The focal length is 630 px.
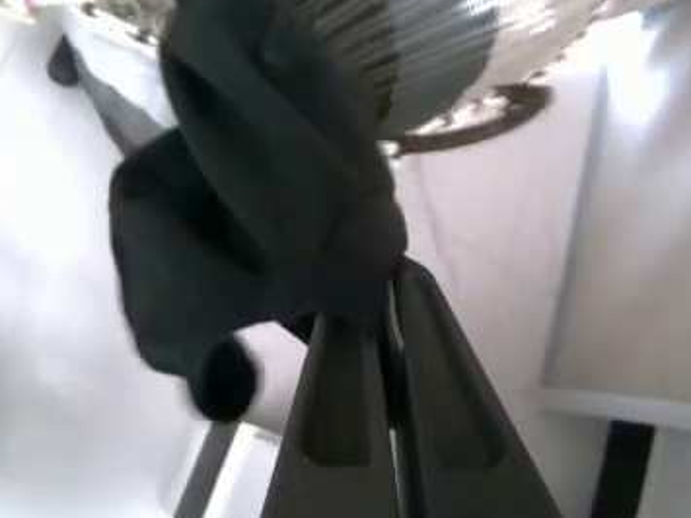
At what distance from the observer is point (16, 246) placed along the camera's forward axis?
0.73 metres

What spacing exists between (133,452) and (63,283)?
23.1 cm

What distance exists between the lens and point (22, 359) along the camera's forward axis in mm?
723

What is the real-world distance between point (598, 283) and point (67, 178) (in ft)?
2.96

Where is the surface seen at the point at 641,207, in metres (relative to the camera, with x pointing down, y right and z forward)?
(-0.092, 0.529, 1.155)

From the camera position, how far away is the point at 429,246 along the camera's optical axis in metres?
1.06

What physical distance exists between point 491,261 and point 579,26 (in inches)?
22.47

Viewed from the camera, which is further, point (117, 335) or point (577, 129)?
point (577, 129)

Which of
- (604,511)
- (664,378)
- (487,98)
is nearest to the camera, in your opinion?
(487,98)

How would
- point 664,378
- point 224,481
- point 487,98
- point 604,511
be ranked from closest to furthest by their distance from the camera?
point 487,98 → point 224,481 → point 664,378 → point 604,511

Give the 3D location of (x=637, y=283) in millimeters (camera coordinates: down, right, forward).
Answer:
(43, 501, 1102)

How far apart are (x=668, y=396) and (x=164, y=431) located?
0.76 metres

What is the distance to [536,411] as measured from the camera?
115.7cm

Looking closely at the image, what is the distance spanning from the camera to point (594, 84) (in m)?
1.32

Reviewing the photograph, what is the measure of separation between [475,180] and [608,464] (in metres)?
0.61

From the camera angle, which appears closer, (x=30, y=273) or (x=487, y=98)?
(x=487, y=98)

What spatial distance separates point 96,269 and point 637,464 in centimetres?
100.6

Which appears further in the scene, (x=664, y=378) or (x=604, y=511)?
(x=604, y=511)

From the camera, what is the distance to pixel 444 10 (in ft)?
2.60

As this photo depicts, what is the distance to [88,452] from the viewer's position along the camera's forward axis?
0.75 meters

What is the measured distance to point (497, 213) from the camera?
1.15 metres

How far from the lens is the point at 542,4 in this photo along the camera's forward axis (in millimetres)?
689

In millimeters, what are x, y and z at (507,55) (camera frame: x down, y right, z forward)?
(-215, 170, 685)
